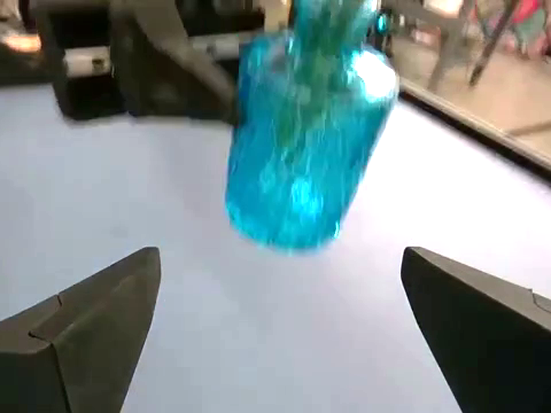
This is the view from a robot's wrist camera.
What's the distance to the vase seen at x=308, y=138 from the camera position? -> 14 cm
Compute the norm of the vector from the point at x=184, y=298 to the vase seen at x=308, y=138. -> 15 cm
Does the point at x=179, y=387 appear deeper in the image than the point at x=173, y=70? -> Yes
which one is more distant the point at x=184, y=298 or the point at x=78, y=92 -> The point at x=184, y=298
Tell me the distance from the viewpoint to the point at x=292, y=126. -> 14 cm
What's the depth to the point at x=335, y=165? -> 15 cm
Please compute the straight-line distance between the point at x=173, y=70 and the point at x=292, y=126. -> 7 cm
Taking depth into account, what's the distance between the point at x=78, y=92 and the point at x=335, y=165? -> 13 cm
